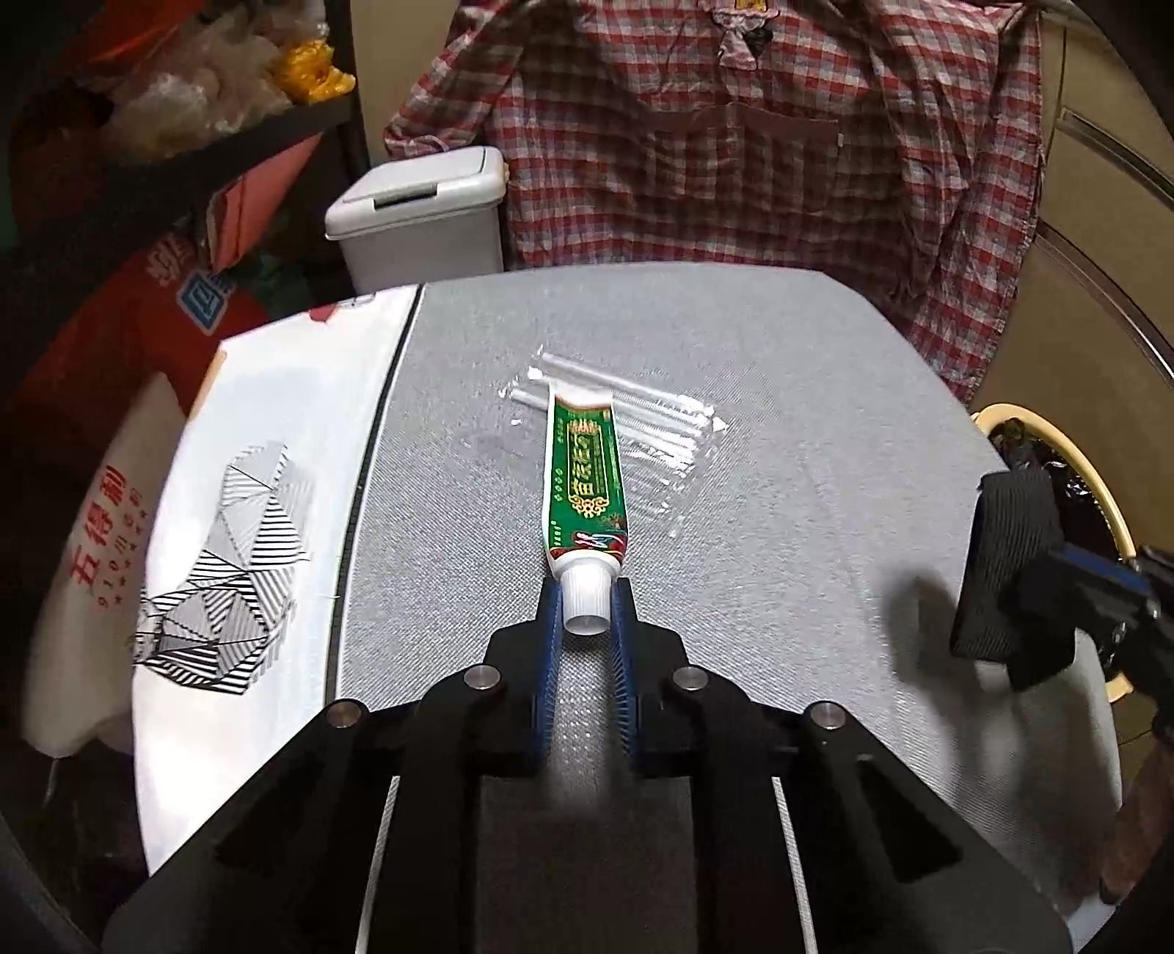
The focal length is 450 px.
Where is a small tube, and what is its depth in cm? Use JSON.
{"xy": [585, 518], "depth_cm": 13.5}
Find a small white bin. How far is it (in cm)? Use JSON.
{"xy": [417, 220], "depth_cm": 36.4}
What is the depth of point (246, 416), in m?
0.19
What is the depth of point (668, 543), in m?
0.16
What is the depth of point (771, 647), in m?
0.14
